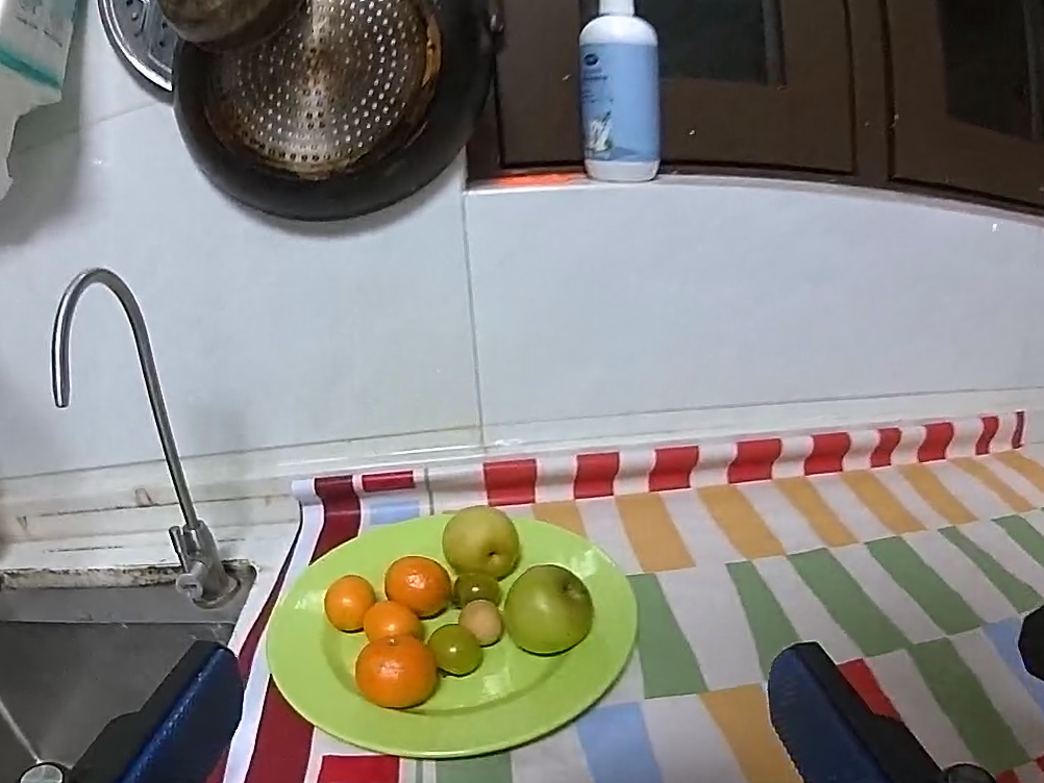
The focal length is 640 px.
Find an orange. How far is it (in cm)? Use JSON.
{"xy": [399, 666], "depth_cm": 31.0}
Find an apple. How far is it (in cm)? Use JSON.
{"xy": [550, 605], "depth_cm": 33.4}
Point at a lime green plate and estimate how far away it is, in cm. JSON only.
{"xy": [515, 700], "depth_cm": 31.4}
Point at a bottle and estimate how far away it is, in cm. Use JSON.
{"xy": [619, 46], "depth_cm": 39.1}
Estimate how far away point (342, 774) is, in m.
0.28
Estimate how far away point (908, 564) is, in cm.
39.7
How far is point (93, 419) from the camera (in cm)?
48.2
